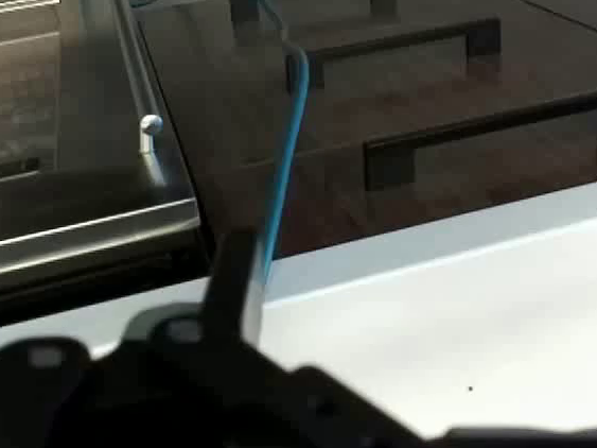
Estimate the true distance between the spot at (287,327) and the spot at (385,310).
A. 56 millimetres
B. 15 millimetres
C. 109 millimetres
D. 29 millimetres
Answer:
A.
How far does the camera sit from the spot at (94,244)?
A. 779 millimetres
B. 1449 millimetres
C. 419 millimetres
D. 226 millimetres
Answer:
C.
depth from camera for the spot at (416,373)
A. 101 millimetres
B. 460 millimetres
C. 216 millimetres
Answer:
B.
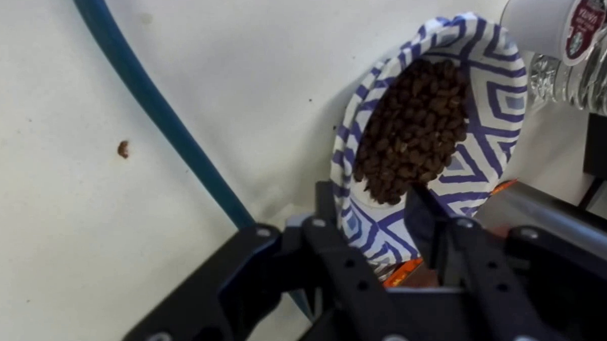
Estimate the true distance between the spot at (470,128) and the spot at (258,18).
A. 157 millimetres
B. 78 millimetres
C. 315 millimetres
D. 633 millimetres
Answer:
A.
How far does the camera sit from the spot at (11,239)?
A. 565 millimetres
B. 290 millimetres
C. 1101 millimetres
D. 149 millimetres
Answer:
D.
depth from camera for the spot at (419,317)
A. 87 millimetres
B. 144 millimetres
Answer:
A.
